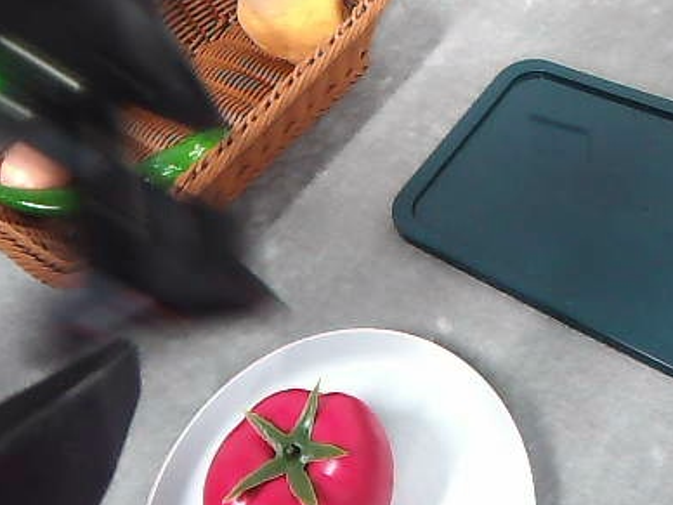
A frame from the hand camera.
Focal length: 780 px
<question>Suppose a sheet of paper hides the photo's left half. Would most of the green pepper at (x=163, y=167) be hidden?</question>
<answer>yes</answer>
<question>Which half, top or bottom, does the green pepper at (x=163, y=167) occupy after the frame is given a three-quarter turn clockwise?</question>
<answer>bottom</answer>
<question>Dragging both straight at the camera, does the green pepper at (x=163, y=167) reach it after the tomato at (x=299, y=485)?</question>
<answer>yes</answer>
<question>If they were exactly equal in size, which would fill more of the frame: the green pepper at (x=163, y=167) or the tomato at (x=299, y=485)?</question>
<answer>the tomato</answer>
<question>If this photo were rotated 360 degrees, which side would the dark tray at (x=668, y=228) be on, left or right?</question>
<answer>right</answer>
